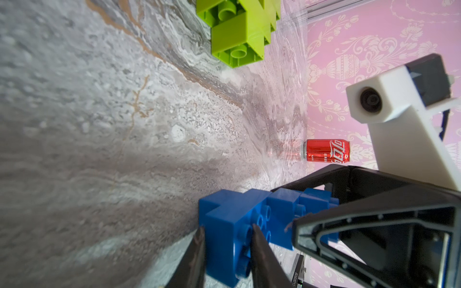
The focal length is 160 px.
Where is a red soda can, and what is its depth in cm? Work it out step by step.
Pixel: (326, 150)
Edges: (325, 162), (326, 139)
Apparent size = √((326 − 325)² + (162 − 139)²) = 23 px
Actual size ≈ 6.3 cm
Distance = focal length × actual size ÷ apparent size = 160 × 6.3 ÷ 23 = 43.8 cm
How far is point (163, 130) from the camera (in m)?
0.092
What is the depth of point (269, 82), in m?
0.239
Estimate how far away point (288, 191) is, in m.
0.134
